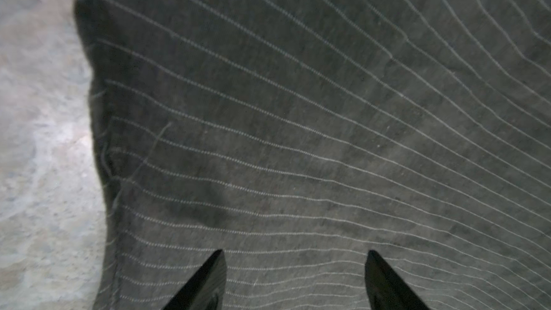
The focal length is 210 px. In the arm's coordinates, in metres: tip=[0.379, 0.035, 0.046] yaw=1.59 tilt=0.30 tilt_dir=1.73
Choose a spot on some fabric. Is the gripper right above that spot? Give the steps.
Fabric: pixel (340, 100)
Where the gripper would land: (275, 205)
Gap right in the image ≈ 0.036 m
Gap up in the image ≈ 0.057 m
Image right, in the arm's axes = (cos(yaw), sin(yaw)) = (cos(1.59), sin(1.59)) = (-0.019, 1.000)
Image up, in the arm's axes = (-sin(yaw), cos(yaw)) = (-1.000, -0.019)
Move = gap right × image right + gap up × image up = 0.036 × (-0.019, 1.000) + 0.057 × (-1.000, -0.019) = (-0.058, 0.035) m
Goal = tip + move = (0.379, 0.035) + (-0.058, 0.035) = (0.321, 0.070) m
Distance to move = √((-0.058)² + 0.035²) = 0.068 m
Lined up (within 0.02 m)? 0.068 ≥ 0.02, so no
